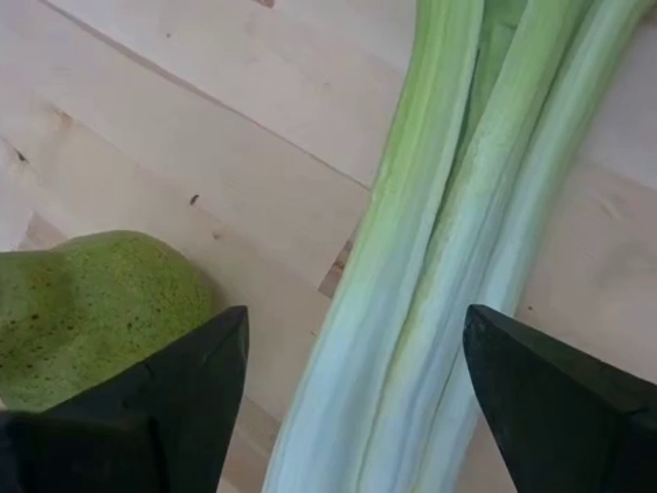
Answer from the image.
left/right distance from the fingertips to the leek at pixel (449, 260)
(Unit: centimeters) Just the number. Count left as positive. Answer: -2.7
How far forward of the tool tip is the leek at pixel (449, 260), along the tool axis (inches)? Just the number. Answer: 0.8
